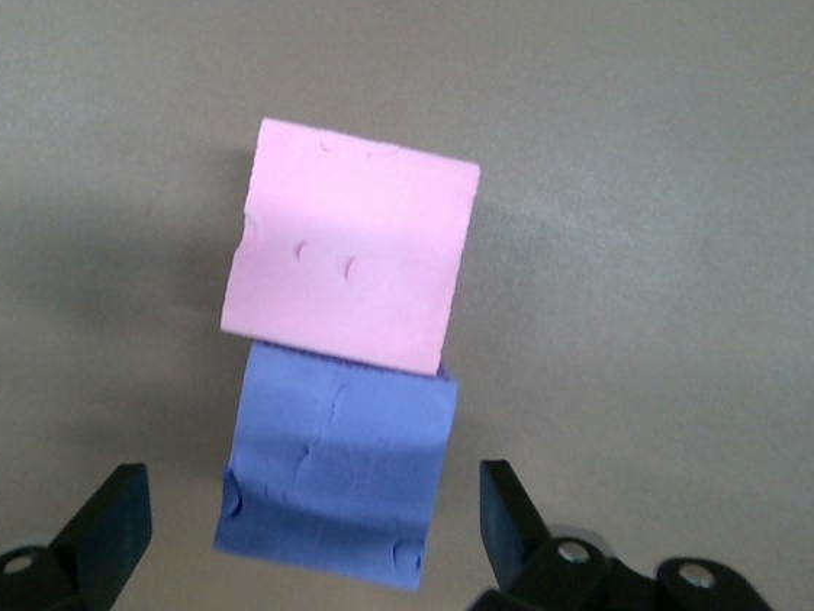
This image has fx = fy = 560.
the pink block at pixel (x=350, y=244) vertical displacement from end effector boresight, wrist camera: 7 centimetres up
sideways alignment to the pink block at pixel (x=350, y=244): 1 centimetre to the right
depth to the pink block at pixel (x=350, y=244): 15 centimetres
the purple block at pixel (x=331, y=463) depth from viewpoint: 16 centimetres
